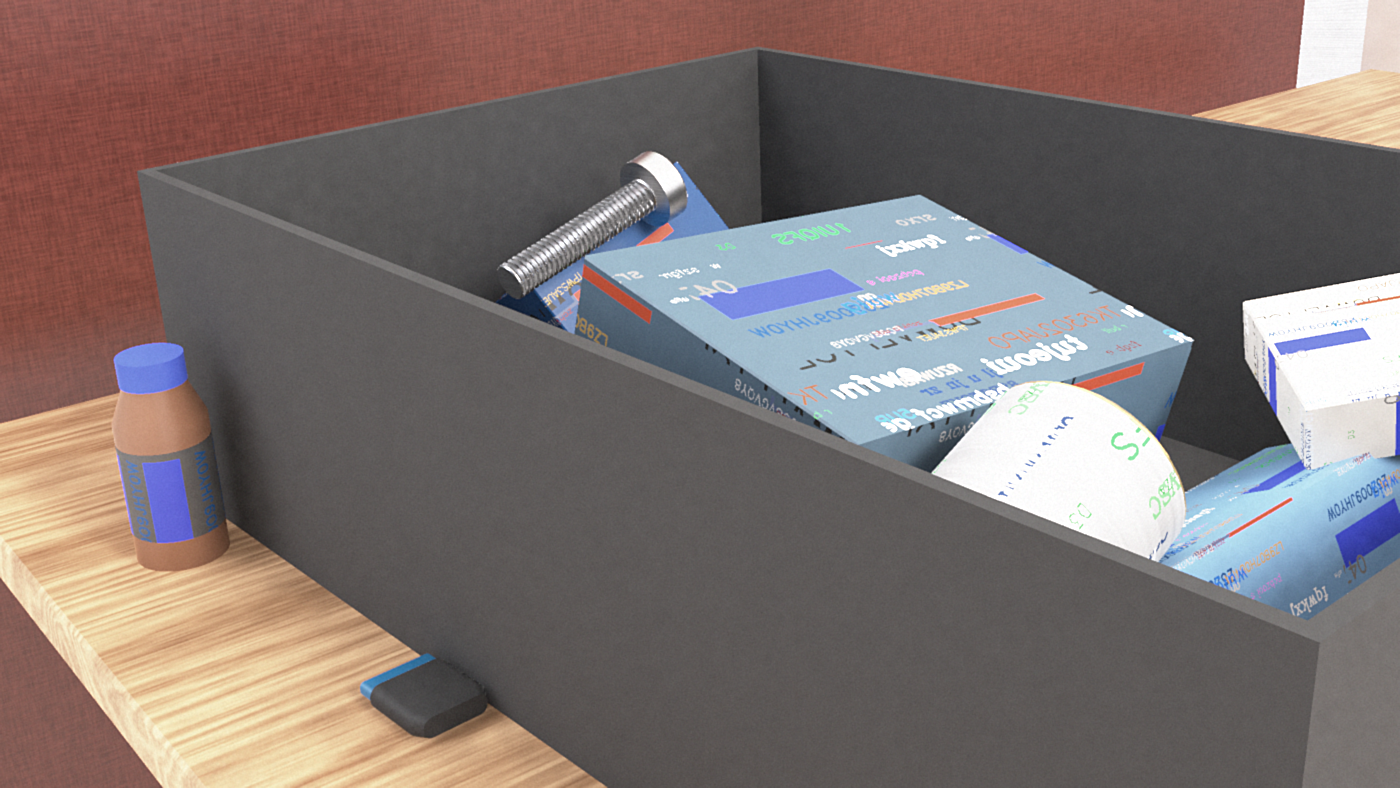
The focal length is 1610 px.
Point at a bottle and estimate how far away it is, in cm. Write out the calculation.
Pixel: (167, 461)
Edges: (146, 344), (187, 569)
Size in the image = sqrt((187 - 146)^2 + (569 - 344)^2) = 229 px
Actual size: about 10.6 cm
Distance = focal length * actual size / size in the image = 1610 * 10.6 / 229 = 74.5 cm
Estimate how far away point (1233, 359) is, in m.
0.792
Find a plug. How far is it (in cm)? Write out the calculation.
Pixel: (426, 696)
Edges: (385, 715), (468, 676)
Size in the image = sqrt((468 - 385)^2 + (715 - 676)^2) = 92 px
Actual size: about 3.5 cm
Distance = focal length * actual size / size in the image = 1610 * 3.5 / 92 = 61.2 cm
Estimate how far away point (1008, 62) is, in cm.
149.1
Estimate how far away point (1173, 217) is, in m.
0.796
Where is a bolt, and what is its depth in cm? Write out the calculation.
Pixel: (633, 203)
Edges: (504, 288), (678, 172)
Size in the image = sqrt((678 - 504)^2 + (288 - 172)^2) = 209 px
Actual size: about 11.2 cm
Distance = focal length * actual size / size in the image = 1610 * 11.2 / 209 = 86.3 cm
